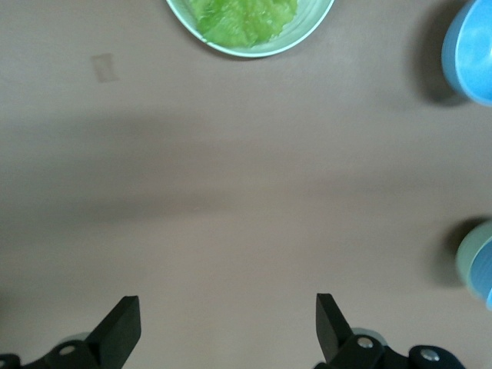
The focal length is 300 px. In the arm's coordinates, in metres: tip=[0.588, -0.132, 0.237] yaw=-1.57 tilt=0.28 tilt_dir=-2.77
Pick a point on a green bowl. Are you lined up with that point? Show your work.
Green bowl: at (301, 31)
Spot straight below the gripper: (220, 172)
Gap right in the picture ≈ 0.099 m
Gap up in the picture ≈ 0.165 m
Picture right, in the arm's axes = (cos(yaw), sin(yaw)) = (cos(-1.57), sin(-1.57)) = (0.001, -1.000)
Picture up, in the arm's axes = (-sin(yaw), cos(yaw)) = (1.000, 0.001)
Move = gap right × picture right + gap up × picture up = 0.099 × (0.001, -1.000) + 0.165 × (1.000, 0.001) = (0.165, -0.099) m
Goal = tip + move = (0.588, -0.132) + (0.165, -0.099) = (0.753, -0.231) m
Distance to move = √(0.165² + (-0.099)²) = 0.192 m
Lined up (within 0.02 m)? 0.192 ≥ 0.02, so no
